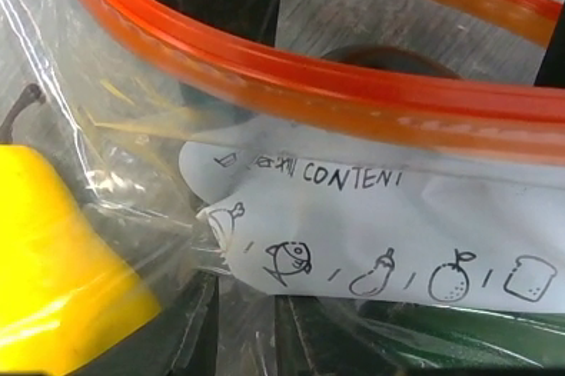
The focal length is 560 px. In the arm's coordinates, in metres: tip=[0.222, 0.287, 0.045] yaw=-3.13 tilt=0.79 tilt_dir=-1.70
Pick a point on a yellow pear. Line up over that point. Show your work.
Yellow pear: pixel (7, 285)
Going straight down, the gripper lands at: (231, 261)
Offset right in the image: about -0.057 m
Offset up in the image: about 0.005 m (measured parallel to the ground, though from here the point appears below the landing spot)
Image right, in the arm's axes = (cos(yaw), sin(yaw)) = (cos(-3.13), sin(-3.13)) = (-1.000, -0.012)
Image up, in the arm's axes = (-sin(yaw), cos(yaw)) = (0.012, -1.000)
Move = offset right * image right + offset up * image up = -0.057 * (-1.000, -0.012) + 0.005 * (0.012, -1.000) = (0.057, -0.004) m
New position = tip + move = (0.222, 0.287) + (0.057, -0.004) = (0.279, 0.283) m
Distance to move = sqrt(0.057^2 + (-0.004)^2) = 0.057 m
Lined up already (within 0.02 m)? 0.057 >= 0.02, so no
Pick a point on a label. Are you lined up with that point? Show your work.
Label: pixel (434, 230)
Going straight down, the gripper lands at: (231, 261)
Offset right in the image: about 0.034 m
Offset up in the image: about 0.019 m
Image right, in the arm's axes = (cos(yaw), sin(yaw)) = (cos(-3.13), sin(-3.13)) = (-1.000, -0.012)
Image up, in the arm's axes = (-sin(yaw), cos(yaw)) = (0.012, -1.000)
Move = offset right * image right + offset up * image up = 0.034 * (-1.000, -0.012) + 0.019 * (0.012, -1.000) = (-0.034, -0.019) m
New position = tip + move = (0.222, 0.287) + (-0.034, -0.019) = (0.188, 0.268) m
Distance to move = sqrt((-0.034)^2 + (-0.019)^2) = 0.039 m
Lined up (within 0.02 m)? 0.039 >= 0.02, so no
